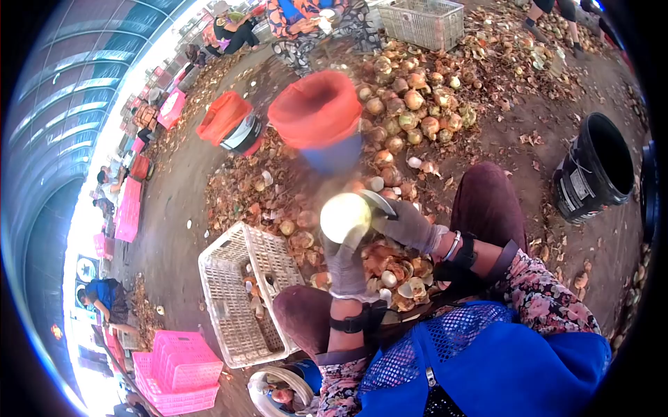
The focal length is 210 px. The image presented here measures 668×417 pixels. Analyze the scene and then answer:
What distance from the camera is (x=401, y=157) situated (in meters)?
0.88

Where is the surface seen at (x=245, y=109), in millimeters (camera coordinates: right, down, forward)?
(-493, -491, 1075)

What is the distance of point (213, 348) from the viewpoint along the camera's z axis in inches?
36.28

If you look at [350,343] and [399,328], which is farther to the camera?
[399,328]

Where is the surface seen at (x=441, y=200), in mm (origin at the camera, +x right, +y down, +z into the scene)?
(422, 20, 749)

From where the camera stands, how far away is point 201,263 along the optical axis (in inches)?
32.04

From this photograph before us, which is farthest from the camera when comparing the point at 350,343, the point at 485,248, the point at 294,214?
the point at 294,214

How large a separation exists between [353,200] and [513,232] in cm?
32.3

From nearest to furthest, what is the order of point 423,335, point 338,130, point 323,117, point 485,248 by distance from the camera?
point 423,335, point 485,248, point 323,117, point 338,130

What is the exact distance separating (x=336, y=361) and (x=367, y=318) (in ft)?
0.34

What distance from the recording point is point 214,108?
111.8 cm

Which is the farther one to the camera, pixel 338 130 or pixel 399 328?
pixel 338 130

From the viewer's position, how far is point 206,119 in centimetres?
113.3

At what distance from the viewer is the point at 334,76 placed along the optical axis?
69.8 centimetres

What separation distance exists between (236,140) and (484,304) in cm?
130.1

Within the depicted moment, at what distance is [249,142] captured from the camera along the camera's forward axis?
1.20 meters

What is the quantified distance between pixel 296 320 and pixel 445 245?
311mm

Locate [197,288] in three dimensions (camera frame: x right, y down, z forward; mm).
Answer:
(-929, 648, 1162)

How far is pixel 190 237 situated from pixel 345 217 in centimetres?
151.8

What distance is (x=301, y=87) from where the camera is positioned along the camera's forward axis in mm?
791

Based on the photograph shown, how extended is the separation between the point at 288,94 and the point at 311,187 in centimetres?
44.3

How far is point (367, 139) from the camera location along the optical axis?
2.970 ft
